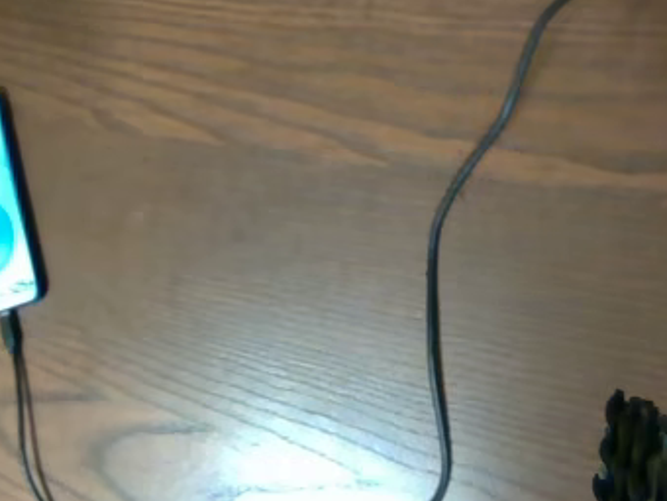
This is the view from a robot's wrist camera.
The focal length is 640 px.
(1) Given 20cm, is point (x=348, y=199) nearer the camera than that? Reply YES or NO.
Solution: NO.
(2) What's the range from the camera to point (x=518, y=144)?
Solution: 35.9cm.
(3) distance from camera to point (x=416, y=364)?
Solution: 37.2cm.
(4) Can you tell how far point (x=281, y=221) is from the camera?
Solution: 39.2cm.
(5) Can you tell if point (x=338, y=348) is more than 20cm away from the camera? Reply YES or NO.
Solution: YES.
